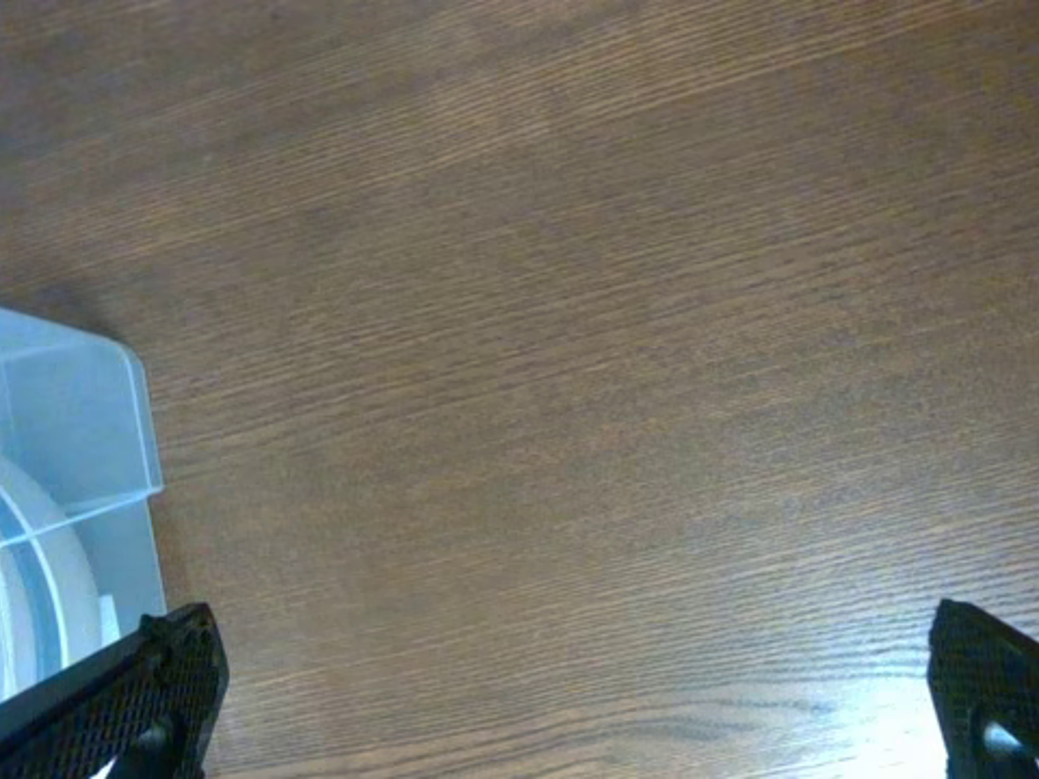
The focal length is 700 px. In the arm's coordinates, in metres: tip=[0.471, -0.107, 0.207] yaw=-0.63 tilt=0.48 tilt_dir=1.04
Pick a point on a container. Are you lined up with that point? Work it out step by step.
Container: pixel (20, 624)
Where the gripper would land: (586, 490)
Gap right in the picture ≈ -0.205 m
Gap up in the picture ≈ -0.045 m
Picture right, in the arm's axes = (cos(yaw), sin(yaw)) = (cos(-0.63), sin(-0.63)) = (0.808, -0.589)
Picture up, in the arm's axes = (-sin(yaw), cos(yaw)) = (0.589, 0.808)
Move = gap right * picture right + gap up * picture up = -0.205 * (0.808, -0.589) + (-0.045) * (0.589, 0.808) = (-0.192, 0.084) m
Target = tip + move = (0.471, -0.107) + (-0.192, 0.084) = (0.279, -0.023) m
Length of the move = sqrt((-0.192)^2 + 0.084^2) = 0.210 m
Lined up (within 0.02 m)? 0.210 >= 0.02, so no
